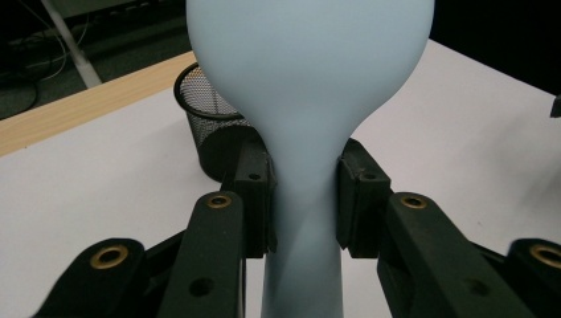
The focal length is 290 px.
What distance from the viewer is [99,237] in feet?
0.85

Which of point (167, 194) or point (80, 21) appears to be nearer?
point (167, 194)

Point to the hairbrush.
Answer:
[304,86]

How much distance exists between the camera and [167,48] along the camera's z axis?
159.0 cm

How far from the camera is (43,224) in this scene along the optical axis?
0.872 ft

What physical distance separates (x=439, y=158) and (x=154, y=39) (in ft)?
5.70

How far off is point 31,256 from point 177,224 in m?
0.12

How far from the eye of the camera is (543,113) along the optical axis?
0.39m

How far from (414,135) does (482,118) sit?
0.352ft

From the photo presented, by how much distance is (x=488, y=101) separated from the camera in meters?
0.40

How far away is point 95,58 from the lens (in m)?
1.51

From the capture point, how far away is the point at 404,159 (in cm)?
33.0

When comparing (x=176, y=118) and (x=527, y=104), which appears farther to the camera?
(x=527, y=104)

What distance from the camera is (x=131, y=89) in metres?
0.42

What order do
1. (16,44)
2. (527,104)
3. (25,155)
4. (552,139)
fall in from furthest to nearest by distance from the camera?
(16,44) > (527,104) > (552,139) > (25,155)

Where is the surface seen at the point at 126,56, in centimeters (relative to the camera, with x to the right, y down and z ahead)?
(-82.5, -55.0, 152.8)

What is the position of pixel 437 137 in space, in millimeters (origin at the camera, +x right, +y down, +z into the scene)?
(195, -27, 355)

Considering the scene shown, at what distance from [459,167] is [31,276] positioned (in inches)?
16.93

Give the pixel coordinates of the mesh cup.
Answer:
(207, 109)
